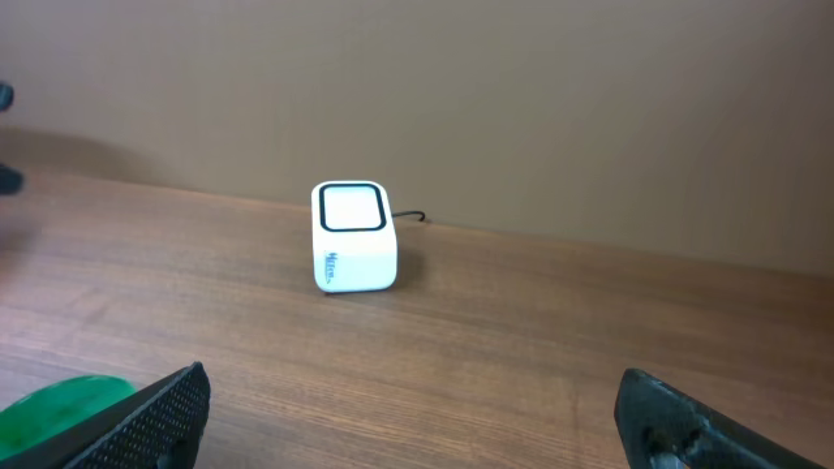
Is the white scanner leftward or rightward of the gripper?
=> Left
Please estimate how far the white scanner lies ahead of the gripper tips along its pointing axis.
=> About 33.4 centimetres
